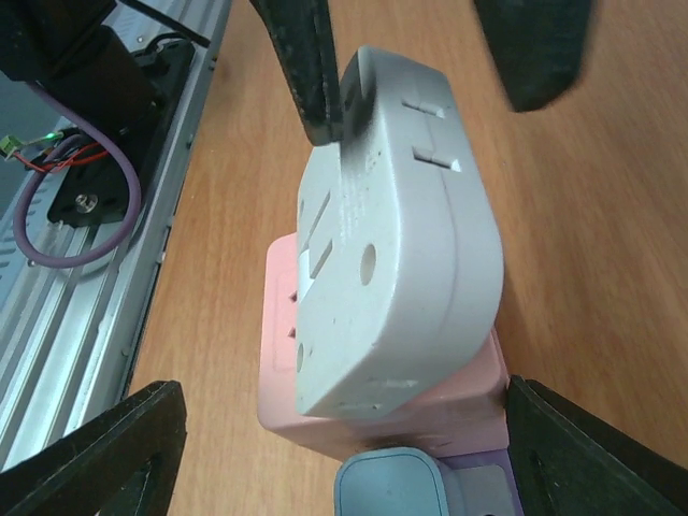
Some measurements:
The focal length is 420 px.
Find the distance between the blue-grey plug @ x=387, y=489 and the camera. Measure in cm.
It's about 10.3 cm away.
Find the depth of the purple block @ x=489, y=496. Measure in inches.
The depth is 5.2 in.
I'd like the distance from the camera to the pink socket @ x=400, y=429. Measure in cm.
Its depth is about 10.2 cm.
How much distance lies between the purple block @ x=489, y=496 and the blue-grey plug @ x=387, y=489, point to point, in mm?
Close to 49 mm.
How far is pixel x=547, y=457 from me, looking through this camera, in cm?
Looks like 7.6 cm.
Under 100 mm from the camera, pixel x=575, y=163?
nope
